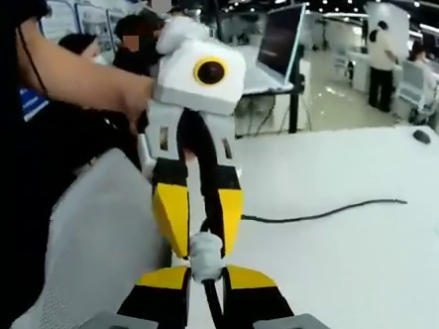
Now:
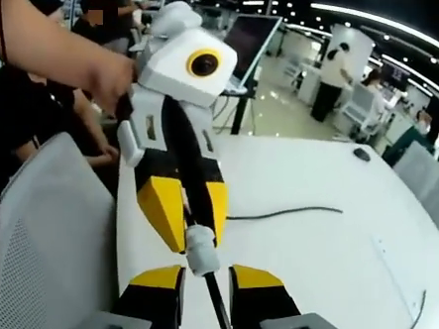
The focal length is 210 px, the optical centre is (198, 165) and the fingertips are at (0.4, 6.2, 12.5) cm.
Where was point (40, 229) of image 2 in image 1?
[91, 239]
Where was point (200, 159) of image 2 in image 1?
[216, 166]
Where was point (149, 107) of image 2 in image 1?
[165, 120]
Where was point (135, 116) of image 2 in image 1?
[149, 129]
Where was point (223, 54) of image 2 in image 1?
[226, 59]
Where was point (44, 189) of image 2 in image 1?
[95, 203]
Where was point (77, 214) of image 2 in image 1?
[130, 224]
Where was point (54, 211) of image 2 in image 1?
[107, 223]
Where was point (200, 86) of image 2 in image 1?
[213, 94]
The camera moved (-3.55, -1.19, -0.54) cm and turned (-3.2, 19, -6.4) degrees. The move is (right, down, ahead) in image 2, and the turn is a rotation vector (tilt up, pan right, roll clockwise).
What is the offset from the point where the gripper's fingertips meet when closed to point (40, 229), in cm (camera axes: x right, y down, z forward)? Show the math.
Match in image 1: (91, 239)
Lens distortion: too large to triangulate
Depth ~ 20.1 cm
Right of the camera ~ -20.1 cm
Down from the camera ~ 8.1 cm
From the fingertips = (right, down, depth) - fingertips = (-20.1, 8.1, 20.1) - (0.4, 6.2, 12.5) = (-20.5, 1.9, 7.6) cm
Would the fingertips close on that exact spot? no
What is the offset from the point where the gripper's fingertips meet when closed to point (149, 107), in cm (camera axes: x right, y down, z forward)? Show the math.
Match in image 1: (165, 120)
Lens distortion: small
Without the rotation = (165, 120) rotated by (3.2, -19, 6.4) degrees = (93, 93)
Parallax in x = 93 - 149 = -56 px
Pixels from centre = 93 - 198 = -105 px
Depth = (focal length * move right - pixels from centre * move ahead) / parallax = (210 * (-3.55) - (-105) * (-0.54)) / (-56) = (-745.5 - 56.7) / (-56) = -802.2 / (-56) = 14.3 cm
Right of the camera ~ -3.5 cm
Down from the camera ~ -4.1 cm
From the fingertips = (right, down, depth) - fingertips = (-3.5, -4.1, 14.3) - (0.4, 6.2, 12.5) = (-3.9, -10.3, 1.8) cm
Would the fingertips close on that exact spot? no
